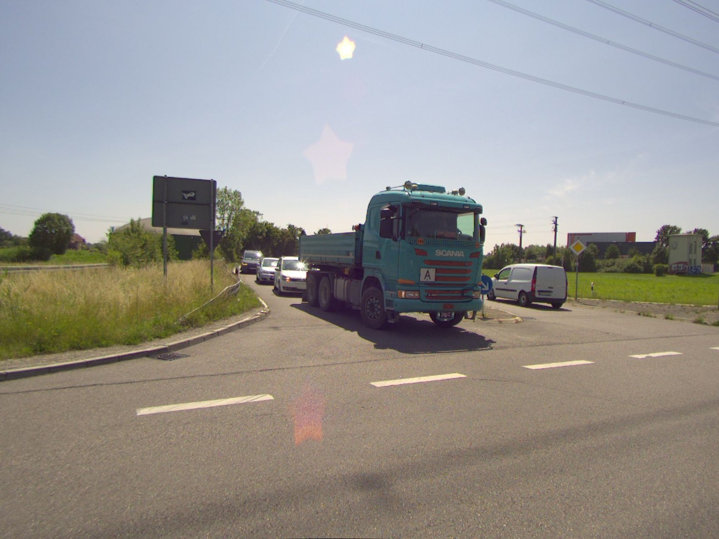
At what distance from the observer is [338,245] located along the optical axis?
12.9m

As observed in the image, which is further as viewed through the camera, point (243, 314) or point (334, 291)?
point (334, 291)

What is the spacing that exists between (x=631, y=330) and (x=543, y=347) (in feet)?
15.9

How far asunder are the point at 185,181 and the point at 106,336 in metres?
7.72

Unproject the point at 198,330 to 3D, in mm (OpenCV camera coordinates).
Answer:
(-3267, 1198, 8809)

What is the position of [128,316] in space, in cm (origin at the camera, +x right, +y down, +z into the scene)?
(-482, 95, 896)

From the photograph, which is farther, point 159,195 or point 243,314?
point 159,195

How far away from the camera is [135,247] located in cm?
4029

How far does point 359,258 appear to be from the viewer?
38.3ft

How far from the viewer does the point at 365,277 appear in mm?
11694

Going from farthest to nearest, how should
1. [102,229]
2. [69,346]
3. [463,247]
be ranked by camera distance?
[102,229], [463,247], [69,346]

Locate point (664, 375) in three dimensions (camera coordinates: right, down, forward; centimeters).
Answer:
(465, 156, 700)

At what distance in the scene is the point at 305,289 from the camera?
1558cm

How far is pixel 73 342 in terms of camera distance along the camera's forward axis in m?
7.31

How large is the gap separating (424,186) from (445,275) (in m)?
2.18

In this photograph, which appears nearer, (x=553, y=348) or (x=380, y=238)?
(x=553, y=348)

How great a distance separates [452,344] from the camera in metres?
9.18

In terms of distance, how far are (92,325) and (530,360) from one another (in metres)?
7.77

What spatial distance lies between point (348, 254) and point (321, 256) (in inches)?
85.3

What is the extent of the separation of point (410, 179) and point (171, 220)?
26.7 ft

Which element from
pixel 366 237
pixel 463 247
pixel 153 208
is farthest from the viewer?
pixel 153 208

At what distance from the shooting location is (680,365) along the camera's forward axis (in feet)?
26.0

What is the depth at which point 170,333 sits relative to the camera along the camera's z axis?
8.89 metres
